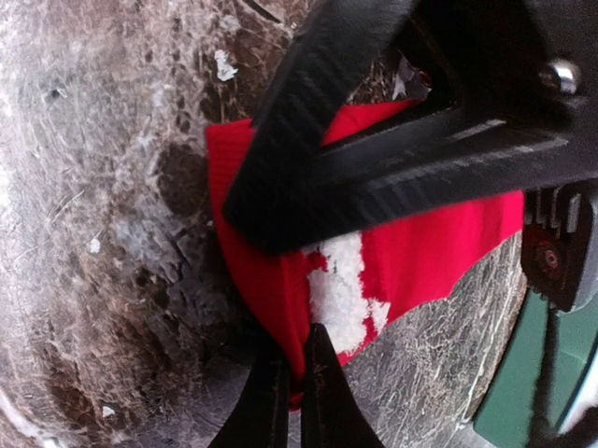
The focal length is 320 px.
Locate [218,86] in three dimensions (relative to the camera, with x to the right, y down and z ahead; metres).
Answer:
(-0.017, -0.033, 0.070)

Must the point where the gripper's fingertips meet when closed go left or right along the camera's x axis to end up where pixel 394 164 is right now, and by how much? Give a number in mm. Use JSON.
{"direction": "right", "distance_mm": 17}

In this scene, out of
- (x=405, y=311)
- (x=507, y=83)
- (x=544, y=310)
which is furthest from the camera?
(x=544, y=310)

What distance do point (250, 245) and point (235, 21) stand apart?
5.6 centimetres

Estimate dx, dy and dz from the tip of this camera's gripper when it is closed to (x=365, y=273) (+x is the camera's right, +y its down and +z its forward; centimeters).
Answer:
(2.4, -1.4, 2.2)

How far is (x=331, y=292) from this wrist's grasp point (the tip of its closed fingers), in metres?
0.021

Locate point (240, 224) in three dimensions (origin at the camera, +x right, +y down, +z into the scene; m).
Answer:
(-0.009, 0.000, 0.061)

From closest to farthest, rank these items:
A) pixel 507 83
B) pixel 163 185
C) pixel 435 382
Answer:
pixel 507 83 < pixel 163 185 < pixel 435 382

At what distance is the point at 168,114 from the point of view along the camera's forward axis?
6.6 cm

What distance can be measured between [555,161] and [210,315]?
8.5cm

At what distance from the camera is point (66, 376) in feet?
0.201

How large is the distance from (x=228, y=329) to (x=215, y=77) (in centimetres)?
6.5

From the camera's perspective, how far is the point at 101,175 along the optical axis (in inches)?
2.38

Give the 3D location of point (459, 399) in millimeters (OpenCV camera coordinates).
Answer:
(128, 132, 194)

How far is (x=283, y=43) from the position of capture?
7.6cm

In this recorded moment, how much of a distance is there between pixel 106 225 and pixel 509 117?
0.087m

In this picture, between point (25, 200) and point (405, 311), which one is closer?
point (25, 200)

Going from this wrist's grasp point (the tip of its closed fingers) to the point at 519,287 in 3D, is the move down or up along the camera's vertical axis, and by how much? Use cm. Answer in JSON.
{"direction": "down", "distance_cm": 2.2}

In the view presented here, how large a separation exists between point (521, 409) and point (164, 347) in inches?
11.42

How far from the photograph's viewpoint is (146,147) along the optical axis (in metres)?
0.065

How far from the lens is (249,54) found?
0.237ft

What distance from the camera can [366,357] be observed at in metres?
0.117

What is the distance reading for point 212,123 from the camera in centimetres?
7.1

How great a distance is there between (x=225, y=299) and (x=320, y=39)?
65 millimetres

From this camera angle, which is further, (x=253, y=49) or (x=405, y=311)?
(x=405, y=311)

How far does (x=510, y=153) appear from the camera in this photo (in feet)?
0.148
